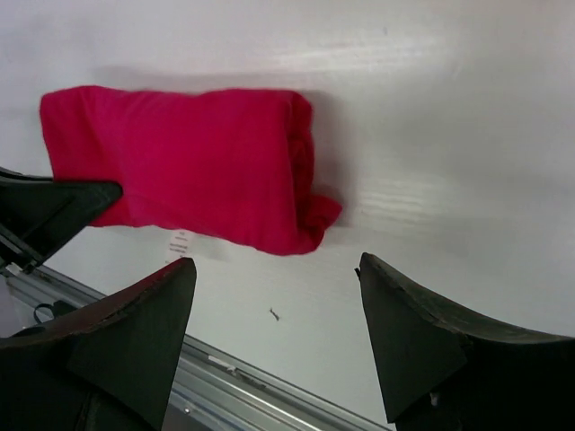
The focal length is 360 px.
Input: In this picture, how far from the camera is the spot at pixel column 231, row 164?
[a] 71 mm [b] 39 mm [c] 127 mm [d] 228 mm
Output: d
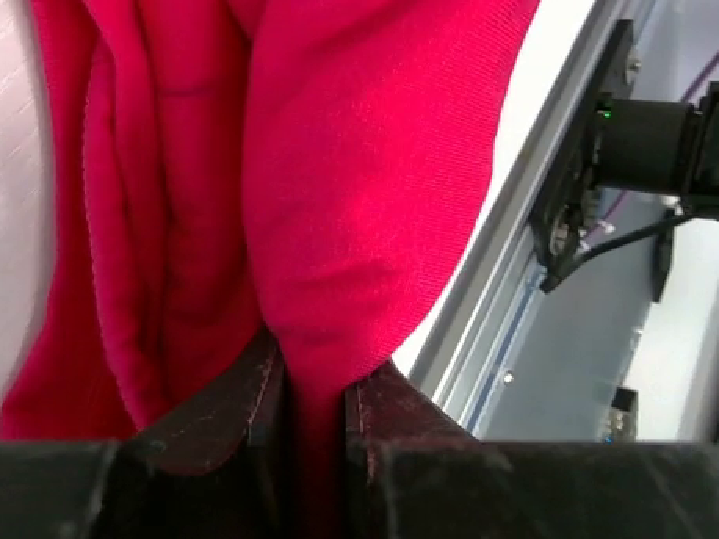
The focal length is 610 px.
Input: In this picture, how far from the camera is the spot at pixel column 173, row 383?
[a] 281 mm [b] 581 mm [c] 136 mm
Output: c
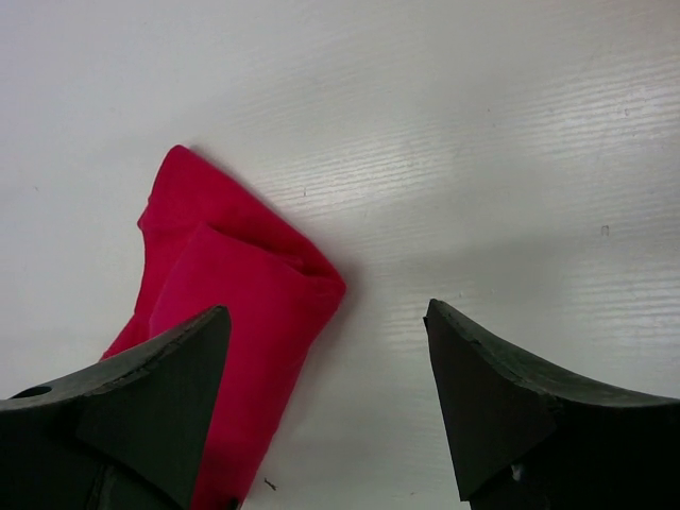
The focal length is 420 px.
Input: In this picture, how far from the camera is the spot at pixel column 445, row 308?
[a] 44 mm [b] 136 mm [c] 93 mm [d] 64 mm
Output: b
